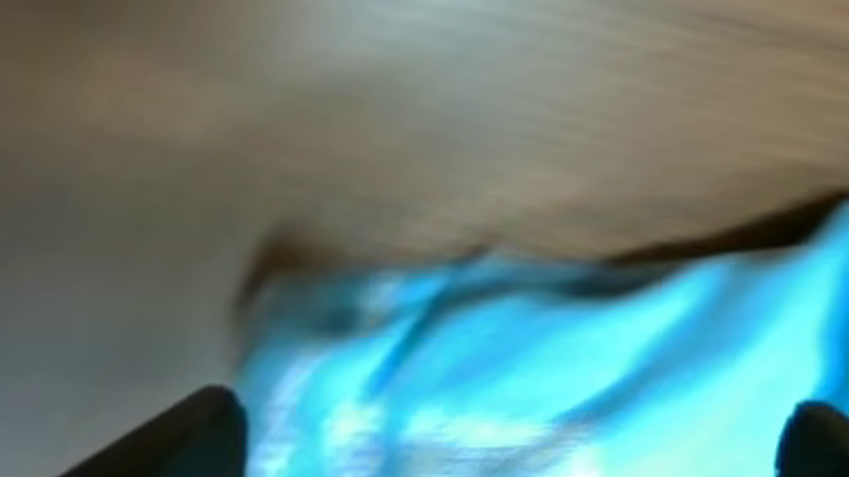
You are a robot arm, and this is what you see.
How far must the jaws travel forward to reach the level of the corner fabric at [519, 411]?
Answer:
Approximately 10.5 centimetres.
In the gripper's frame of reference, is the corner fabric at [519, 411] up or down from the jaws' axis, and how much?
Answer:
Down 10.0 centimetres.
